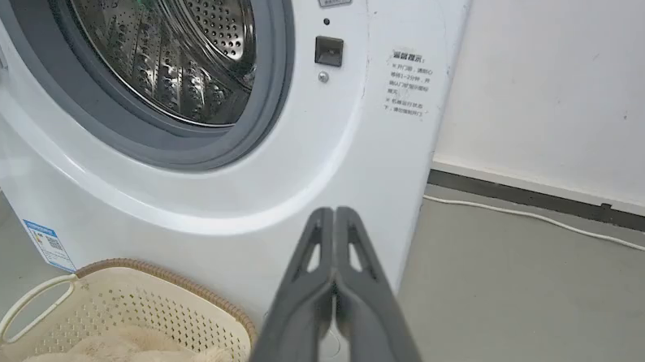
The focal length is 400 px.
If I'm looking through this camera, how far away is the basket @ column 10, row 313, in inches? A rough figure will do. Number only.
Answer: 18
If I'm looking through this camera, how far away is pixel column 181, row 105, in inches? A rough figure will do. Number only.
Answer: 21
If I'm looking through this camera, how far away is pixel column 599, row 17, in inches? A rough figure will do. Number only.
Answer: 26
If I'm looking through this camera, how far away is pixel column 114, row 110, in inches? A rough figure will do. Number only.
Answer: 19
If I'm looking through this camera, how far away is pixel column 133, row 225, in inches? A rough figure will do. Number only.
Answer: 21
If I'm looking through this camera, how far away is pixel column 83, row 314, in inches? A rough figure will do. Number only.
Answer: 22
